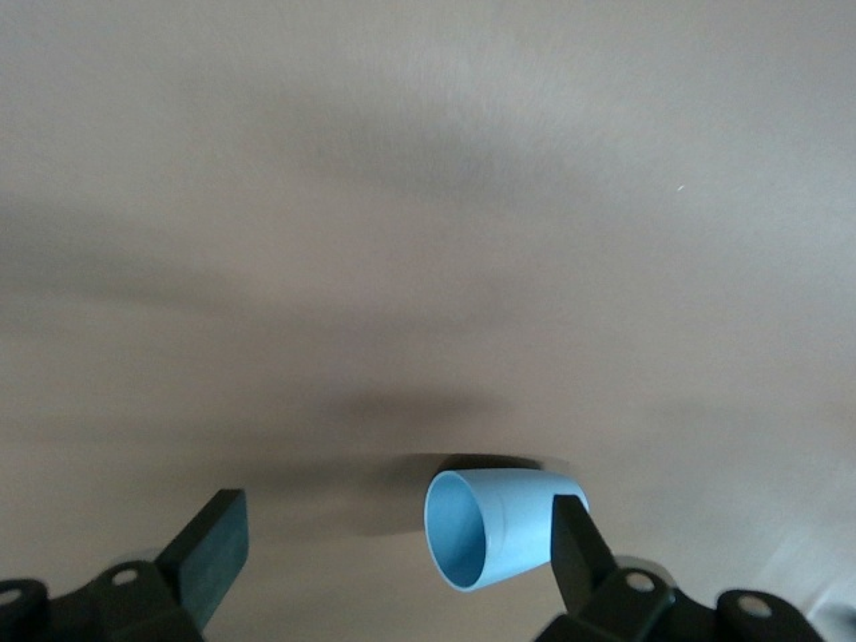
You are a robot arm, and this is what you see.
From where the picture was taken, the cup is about 31.3 cm away.
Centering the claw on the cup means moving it 4.3 cm to the right and 7.3 cm down.
